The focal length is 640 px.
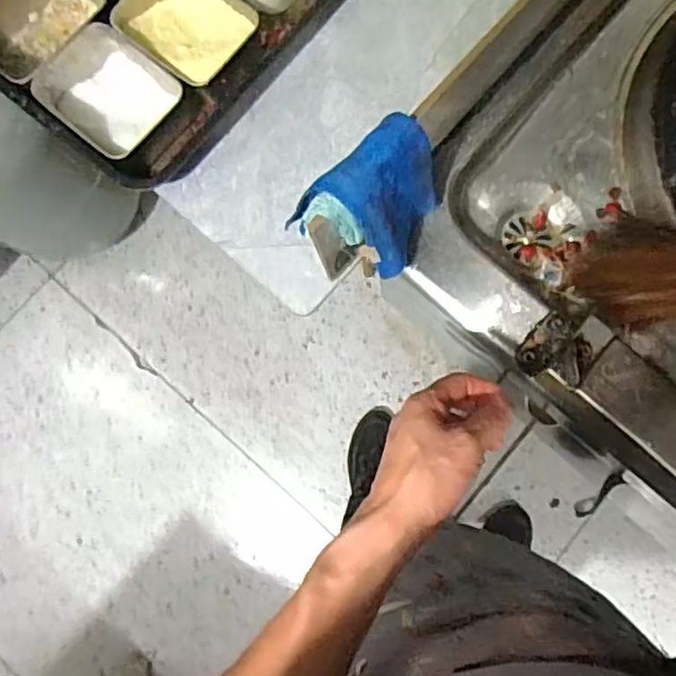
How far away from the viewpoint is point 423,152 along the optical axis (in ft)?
1.585

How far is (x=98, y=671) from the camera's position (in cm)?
134.2

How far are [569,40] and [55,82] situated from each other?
529 millimetres

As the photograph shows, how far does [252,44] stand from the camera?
68.9 centimetres

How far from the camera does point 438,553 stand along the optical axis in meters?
0.665

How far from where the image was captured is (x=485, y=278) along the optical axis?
58.4cm

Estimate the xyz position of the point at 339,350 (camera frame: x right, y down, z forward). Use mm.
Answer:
(7, 25, 1390)

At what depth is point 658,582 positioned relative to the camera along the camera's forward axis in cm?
126.2

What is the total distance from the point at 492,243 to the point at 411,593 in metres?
0.329

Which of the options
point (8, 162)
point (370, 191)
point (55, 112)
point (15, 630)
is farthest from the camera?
point (15, 630)

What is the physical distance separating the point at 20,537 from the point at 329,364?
0.710m

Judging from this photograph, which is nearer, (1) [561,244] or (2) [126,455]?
(1) [561,244]

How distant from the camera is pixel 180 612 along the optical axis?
1359mm

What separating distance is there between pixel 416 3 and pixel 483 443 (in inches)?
20.64

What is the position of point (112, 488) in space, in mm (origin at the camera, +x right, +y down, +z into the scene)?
(-458, 305, 1383)

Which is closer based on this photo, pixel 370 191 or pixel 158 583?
pixel 370 191

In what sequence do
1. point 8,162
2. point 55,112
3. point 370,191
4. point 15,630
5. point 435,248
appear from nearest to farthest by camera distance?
1. point 370,191
2. point 435,248
3. point 55,112
4. point 8,162
5. point 15,630

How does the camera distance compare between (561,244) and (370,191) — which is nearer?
(370,191)

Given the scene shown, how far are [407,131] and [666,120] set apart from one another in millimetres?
272

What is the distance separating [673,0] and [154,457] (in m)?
1.216

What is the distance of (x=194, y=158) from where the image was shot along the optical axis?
69.4 centimetres

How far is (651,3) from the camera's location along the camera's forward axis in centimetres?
62.3

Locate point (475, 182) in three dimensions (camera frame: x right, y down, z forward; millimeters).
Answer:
(138, -157, 622)
